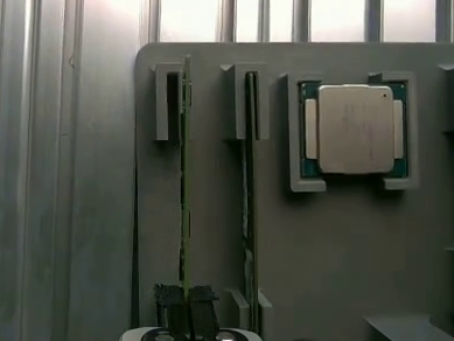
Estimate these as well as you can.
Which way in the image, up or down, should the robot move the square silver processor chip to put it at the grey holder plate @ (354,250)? down
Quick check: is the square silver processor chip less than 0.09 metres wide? yes
